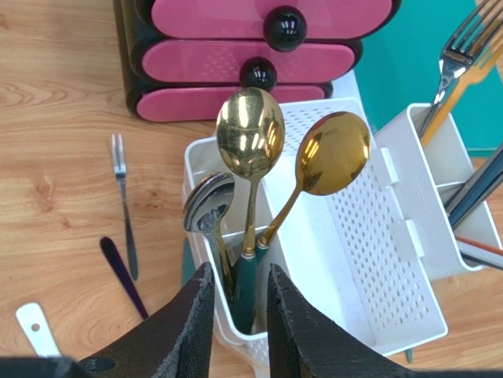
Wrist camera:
In gripper-forward terms, how far away is the silver fork located at (115,136) from the tips? 10 inches
The gripper must shift which way to line up with the silver fork located at (115,136), left or right? Left
